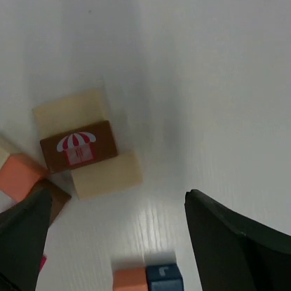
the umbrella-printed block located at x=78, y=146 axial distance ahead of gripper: 74 mm.
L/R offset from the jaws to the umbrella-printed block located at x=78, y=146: Left 33 mm.
